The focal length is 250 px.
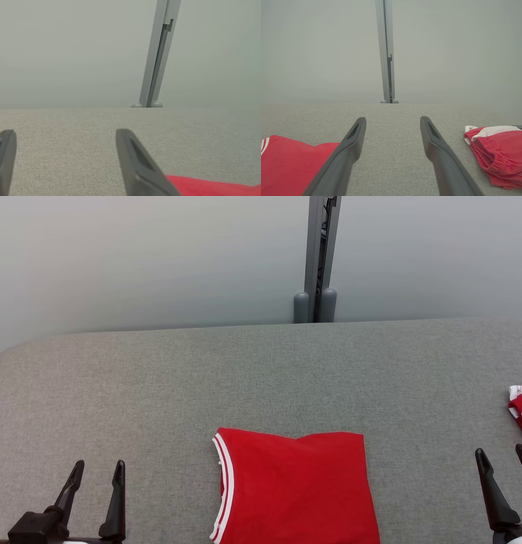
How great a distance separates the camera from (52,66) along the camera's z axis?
2.439ft

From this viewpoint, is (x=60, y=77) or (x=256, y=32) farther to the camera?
(x=256, y=32)

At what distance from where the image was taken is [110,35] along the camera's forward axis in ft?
2.491

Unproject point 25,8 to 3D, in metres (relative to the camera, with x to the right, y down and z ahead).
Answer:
(-0.281, -0.246, 0.656)

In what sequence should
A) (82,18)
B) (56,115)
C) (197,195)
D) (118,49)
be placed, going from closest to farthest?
1. (197,195)
2. (56,115)
3. (82,18)
4. (118,49)

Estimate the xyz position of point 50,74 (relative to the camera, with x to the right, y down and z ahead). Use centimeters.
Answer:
(-24.2, -7.5, 75.1)

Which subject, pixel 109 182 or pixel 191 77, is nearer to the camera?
pixel 109 182

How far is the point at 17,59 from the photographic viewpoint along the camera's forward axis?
0.702 meters

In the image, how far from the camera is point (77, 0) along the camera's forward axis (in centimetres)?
69.2

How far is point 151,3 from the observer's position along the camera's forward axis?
2.491 ft

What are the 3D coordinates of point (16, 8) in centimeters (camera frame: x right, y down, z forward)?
(-30.5, -24.5, 64.9)

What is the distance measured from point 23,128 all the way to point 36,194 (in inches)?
6.30

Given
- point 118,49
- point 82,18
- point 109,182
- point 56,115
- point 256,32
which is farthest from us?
point 256,32

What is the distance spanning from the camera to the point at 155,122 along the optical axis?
47.7 centimetres

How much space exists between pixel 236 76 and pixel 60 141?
75.0 cm

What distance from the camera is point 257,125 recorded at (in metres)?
0.527

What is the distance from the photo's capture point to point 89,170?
1.057 feet

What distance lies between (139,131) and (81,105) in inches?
16.75

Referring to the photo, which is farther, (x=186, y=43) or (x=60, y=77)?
(x=186, y=43)

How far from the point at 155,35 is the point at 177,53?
0.333 feet

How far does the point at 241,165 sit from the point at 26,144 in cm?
31.1

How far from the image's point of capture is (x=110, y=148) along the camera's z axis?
1.228 feet

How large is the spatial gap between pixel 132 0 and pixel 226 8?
290 mm
